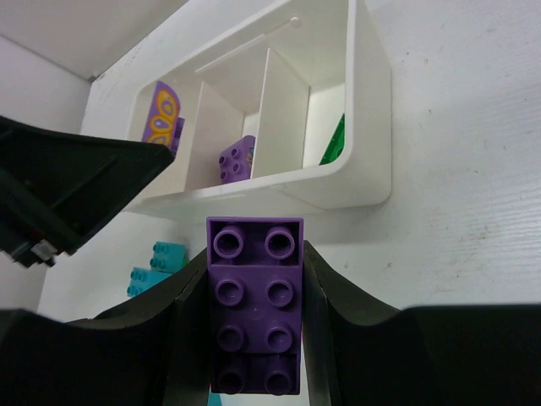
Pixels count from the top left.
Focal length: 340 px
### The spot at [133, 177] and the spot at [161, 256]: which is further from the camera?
The spot at [161, 256].

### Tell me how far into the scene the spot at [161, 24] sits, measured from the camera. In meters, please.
0.620 meters.

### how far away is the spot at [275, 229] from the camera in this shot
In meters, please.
0.114 meters.

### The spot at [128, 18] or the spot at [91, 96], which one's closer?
The spot at [128, 18].

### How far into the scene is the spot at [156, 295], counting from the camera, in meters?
0.088 meters.

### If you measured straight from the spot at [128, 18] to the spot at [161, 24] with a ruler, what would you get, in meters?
0.070 meters.

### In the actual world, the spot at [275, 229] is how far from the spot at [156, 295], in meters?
0.044 meters.

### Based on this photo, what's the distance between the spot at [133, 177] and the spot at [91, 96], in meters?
0.699 meters.

